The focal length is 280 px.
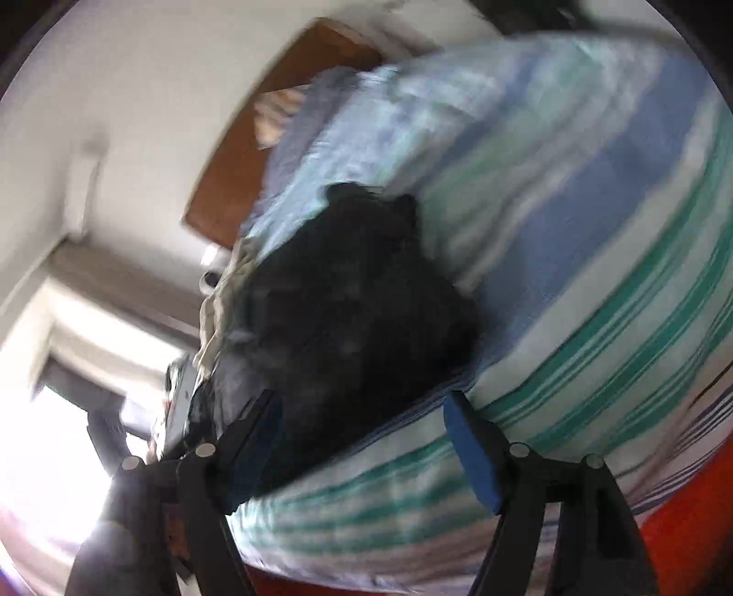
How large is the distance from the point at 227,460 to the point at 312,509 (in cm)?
13.3

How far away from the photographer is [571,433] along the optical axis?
73 millimetres

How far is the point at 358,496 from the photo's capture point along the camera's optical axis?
140 millimetres

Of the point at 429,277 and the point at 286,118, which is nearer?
the point at 429,277

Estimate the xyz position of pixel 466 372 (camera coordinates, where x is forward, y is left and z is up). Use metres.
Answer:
(0.128, -0.050, -0.027)

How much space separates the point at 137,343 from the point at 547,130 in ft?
9.235

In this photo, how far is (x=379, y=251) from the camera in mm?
163

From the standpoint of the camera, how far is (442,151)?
0.254 metres

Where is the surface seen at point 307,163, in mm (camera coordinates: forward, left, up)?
(1112, 242, 682)

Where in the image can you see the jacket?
(353, 311)

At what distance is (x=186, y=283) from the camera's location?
2.260m

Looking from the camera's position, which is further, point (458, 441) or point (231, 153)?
point (231, 153)

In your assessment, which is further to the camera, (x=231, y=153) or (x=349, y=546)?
(x=231, y=153)

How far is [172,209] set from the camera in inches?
68.81

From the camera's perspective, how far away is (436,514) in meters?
0.102

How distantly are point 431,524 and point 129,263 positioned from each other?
2.935m

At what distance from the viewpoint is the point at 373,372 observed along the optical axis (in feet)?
0.458

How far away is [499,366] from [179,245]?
254.4 centimetres
